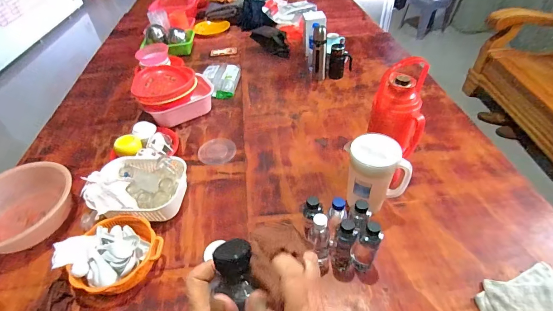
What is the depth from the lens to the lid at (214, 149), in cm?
118.6
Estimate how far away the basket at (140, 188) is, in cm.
98.2
